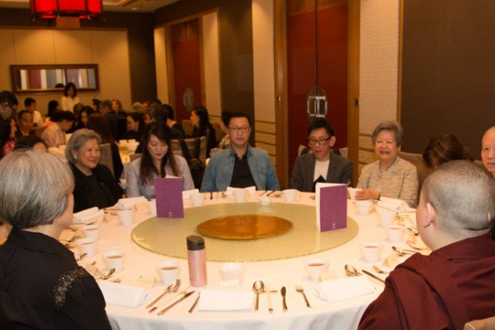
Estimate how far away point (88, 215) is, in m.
3.16
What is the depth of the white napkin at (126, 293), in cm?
199.6
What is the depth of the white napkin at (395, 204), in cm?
335.2
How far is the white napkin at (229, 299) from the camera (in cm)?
194.2
